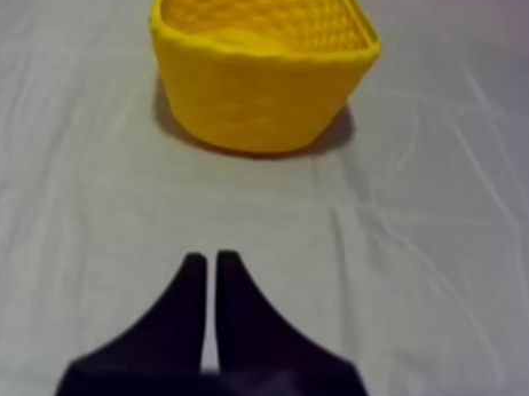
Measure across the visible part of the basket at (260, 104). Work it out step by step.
Actual span ≈ 15.9 cm
Opposite edges: (158, 61), (373, 61)
Apparent span = 373 − 158 = 215 px
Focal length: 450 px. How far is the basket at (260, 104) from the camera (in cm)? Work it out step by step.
Distance from the camera = focal length × actual span / apparent span = 450 × 15.9 / 215 = 33.3 cm
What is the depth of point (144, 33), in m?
0.47
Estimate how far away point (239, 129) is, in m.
0.35
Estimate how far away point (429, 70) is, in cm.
51.6
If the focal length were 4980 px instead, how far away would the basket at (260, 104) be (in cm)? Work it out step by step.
Distance from the camera = focal length × actual span / apparent span = 4980 × 15.9 / 215 = 368.3 cm
